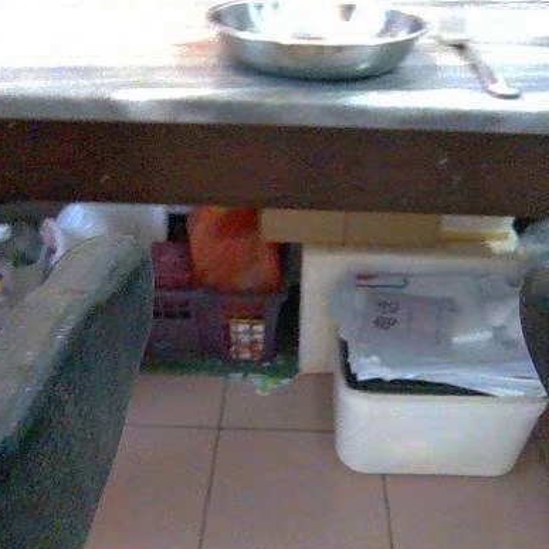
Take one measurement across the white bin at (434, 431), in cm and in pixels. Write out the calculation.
Actual size ≈ 30.0 cm
Edges: (335, 413), (522, 447)
Size in pixels = √((522 - 335)² + (447 - 413)²) = 190 px
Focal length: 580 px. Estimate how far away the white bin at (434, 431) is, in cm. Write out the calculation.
Depth = focal length × actual size / size in pixels = 580 × 30.0 / 190 = 91.6 cm
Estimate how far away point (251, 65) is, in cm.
38.5
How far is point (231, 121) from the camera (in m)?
0.363
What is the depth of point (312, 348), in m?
1.070
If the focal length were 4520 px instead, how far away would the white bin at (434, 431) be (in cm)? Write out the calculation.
Depth = focal length × actual size / size in pixels = 4520 × 30.0 / 190 = 713.7 cm
